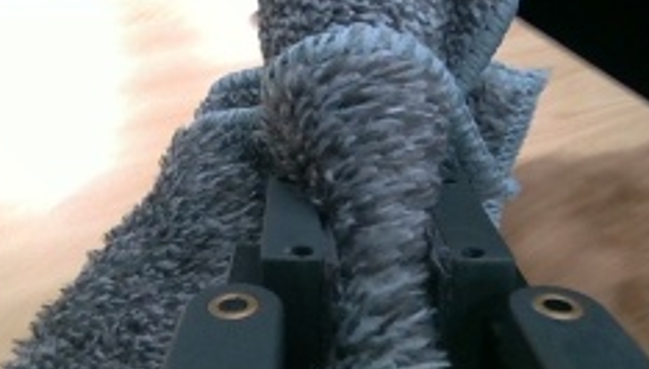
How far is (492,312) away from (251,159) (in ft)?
0.208

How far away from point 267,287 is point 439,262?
0.025 m

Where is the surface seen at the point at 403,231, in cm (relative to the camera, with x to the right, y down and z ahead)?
(1.2, 0.7, 9.3)

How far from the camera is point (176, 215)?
12.0 cm

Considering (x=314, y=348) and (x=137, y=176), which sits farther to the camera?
(x=137, y=176)

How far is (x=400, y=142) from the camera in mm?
100

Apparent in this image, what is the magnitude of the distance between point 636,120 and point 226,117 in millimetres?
459

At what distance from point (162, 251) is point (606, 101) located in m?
0.487

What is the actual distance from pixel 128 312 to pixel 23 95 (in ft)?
0.940

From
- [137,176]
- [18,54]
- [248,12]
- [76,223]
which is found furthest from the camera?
[248,12]

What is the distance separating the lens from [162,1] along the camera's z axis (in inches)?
18.58

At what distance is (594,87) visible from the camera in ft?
1.728

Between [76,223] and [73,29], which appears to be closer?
[76,223]

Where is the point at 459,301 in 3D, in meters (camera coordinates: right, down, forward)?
(0.019, 0.016, 0.083)

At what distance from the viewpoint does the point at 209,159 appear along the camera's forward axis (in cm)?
12.7

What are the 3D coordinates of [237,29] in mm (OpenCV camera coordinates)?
(-66, -117, 466)

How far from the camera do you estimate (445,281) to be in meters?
0.085

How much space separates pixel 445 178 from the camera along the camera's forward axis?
0.354 ft

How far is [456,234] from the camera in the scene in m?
0.089

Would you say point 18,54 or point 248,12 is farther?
point 248,12

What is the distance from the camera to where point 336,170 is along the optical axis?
9.9 centimetres

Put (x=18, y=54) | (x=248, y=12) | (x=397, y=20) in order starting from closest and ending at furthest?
1. (x=397, y=20)
2. (x=18, y=54)
3. (x=248, y=12)

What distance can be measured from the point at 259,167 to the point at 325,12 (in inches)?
1.33
